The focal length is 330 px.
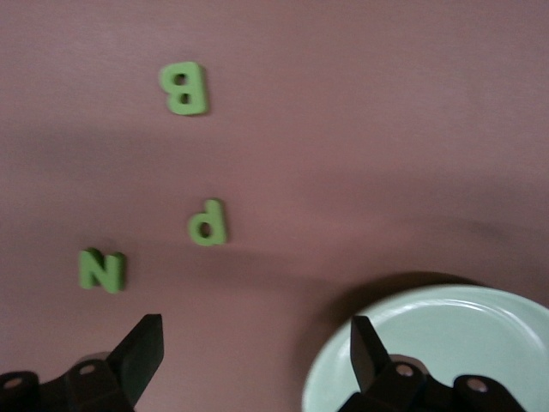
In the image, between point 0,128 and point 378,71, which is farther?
point 0,128

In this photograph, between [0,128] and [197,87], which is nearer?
[197,87]

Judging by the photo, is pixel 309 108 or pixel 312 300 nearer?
pixel 309 108

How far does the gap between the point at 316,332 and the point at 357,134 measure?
0.489 feet

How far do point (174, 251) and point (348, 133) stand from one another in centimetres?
14.9

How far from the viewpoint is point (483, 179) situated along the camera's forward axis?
0.215 m

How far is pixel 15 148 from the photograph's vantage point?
23.4 cm

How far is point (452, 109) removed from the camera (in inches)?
8.09

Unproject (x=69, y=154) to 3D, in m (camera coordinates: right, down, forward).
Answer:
(-0.146, -0.039, 0.232)

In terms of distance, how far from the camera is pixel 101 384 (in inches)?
3.82

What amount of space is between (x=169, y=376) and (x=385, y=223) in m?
0.214

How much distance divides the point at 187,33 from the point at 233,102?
0.050 metres

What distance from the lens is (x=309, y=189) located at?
0.739 ft

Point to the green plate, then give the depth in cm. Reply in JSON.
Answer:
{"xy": [447, 335], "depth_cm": 24.1}

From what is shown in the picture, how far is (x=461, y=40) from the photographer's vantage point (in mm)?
196

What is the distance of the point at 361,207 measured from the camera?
226 mm

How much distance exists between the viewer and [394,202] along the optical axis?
0.733 ft

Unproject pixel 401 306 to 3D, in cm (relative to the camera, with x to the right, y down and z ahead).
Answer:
(8.8, 6.9, 23.5)
